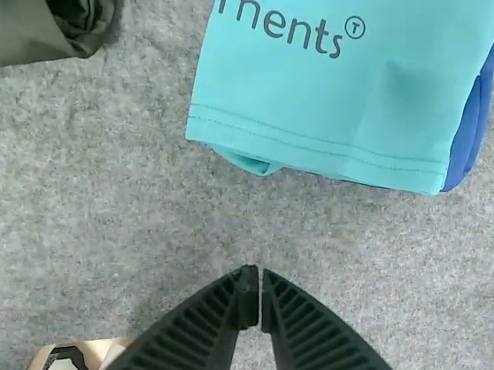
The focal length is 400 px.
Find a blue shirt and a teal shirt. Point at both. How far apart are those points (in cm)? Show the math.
Blue shirt: pixel (473, 133), depth ≈ 23.1 cm
Teal shirt: pixel (349, 98), depth ≈ 21.2 cm
Gap across the image ≈ 7.6 cm
Depth gap = 23.1 - 21.2 = 1.9 cm
Straight-line distance = √(gap across the image² + depth gap²) = √(7.6² + 1.9²) = 7.8 cm
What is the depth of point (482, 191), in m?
0.276
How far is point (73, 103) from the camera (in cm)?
22.5
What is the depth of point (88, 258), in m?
0.244
